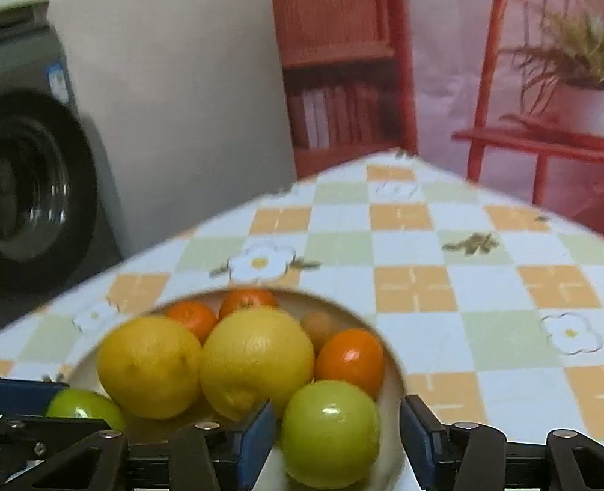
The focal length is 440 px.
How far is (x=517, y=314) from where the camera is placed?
0.890 ft

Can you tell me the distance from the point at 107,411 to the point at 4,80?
975mm

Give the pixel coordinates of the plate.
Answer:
(389, 361)

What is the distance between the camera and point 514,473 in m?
0.08

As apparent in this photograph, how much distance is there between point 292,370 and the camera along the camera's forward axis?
196mm

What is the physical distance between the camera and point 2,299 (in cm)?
82.2

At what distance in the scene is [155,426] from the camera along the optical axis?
8.68 inches

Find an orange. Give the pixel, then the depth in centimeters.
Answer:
(353, 361), 20.8 centimeters

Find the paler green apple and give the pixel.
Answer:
(332,442)

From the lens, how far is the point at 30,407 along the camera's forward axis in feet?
0.62

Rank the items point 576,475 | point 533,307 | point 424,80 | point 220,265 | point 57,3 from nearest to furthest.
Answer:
point 576,475 < point 533,307 < point 220,265 < point 424,80 < point 57,3

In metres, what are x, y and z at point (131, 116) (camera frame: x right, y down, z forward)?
(-0.456, -0.353, 1.109)

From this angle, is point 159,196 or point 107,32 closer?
point 107,32

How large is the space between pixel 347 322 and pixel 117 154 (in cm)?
111.3

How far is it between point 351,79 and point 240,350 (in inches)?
23.65

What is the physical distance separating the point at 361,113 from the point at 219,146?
507 millimetres

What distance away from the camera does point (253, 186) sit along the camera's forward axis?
1165 mm

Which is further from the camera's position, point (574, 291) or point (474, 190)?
point (474, 190)

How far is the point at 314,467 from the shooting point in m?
0.16

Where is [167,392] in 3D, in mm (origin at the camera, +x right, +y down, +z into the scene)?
(-65, 69, 200)
